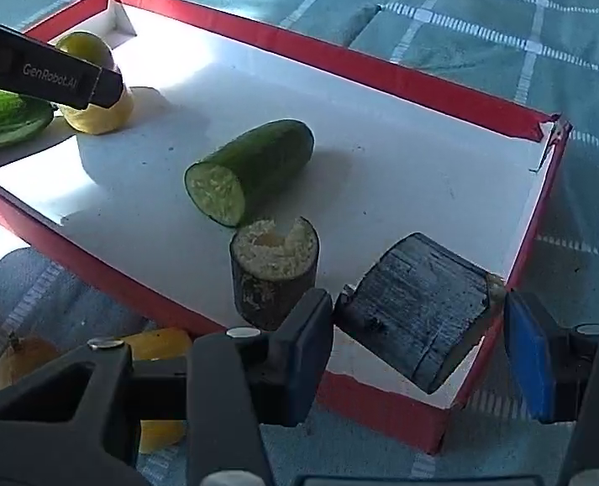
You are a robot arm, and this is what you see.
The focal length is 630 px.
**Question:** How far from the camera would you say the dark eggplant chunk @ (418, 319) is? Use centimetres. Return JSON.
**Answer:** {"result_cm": 13.7}

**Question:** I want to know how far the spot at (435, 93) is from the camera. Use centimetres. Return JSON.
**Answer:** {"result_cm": 33.6}

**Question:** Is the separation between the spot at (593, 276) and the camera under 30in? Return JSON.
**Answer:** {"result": true}

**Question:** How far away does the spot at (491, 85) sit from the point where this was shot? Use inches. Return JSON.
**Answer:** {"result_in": 15.7}

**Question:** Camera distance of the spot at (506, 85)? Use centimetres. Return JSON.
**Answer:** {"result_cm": 39.9}

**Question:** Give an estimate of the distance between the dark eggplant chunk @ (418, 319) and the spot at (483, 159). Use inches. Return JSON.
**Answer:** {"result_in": 8.6}

